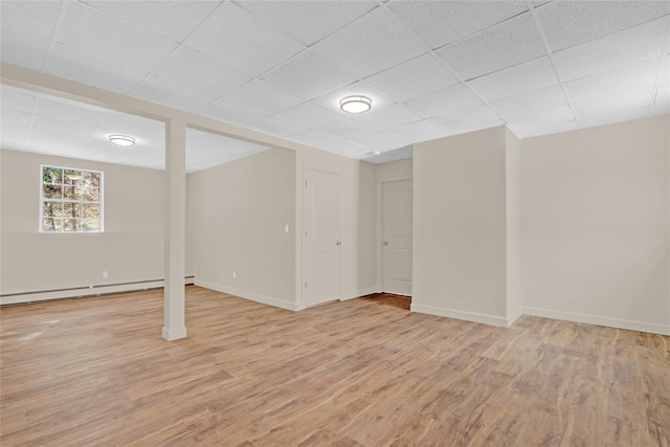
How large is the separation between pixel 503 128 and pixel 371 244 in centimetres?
315

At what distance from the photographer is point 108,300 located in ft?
19.2

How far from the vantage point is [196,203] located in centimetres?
757

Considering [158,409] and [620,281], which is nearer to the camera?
[158,409]

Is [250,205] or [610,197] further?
[250,205]

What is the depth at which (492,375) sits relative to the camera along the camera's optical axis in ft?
9.16

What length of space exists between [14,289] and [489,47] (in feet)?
25.1

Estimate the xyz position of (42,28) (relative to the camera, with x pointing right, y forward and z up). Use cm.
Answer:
(-203, 226, 135)

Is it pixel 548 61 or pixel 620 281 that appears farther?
pixel 620 281

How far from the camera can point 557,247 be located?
14.9 ft

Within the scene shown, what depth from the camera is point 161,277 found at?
7238 millimetres

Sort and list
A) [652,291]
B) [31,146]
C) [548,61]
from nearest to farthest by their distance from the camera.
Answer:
[548,61], [652,291], [31,146]

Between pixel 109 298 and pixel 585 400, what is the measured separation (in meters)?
7.05

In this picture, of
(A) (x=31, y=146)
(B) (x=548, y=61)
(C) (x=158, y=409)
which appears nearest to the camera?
(C) (x=158, y=409)

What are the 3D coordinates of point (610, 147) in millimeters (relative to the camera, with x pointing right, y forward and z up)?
(3552, 4191, 984)

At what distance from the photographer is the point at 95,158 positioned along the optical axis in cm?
629

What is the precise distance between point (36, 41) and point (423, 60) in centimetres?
294

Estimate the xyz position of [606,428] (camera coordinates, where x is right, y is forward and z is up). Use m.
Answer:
(1.70, 2.04, -1.28)

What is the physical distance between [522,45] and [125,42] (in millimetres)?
2968

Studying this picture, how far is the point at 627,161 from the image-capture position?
4094mm

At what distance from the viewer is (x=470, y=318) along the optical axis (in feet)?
14.6

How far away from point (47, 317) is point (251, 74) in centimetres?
465

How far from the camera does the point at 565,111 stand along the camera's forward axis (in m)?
3.75
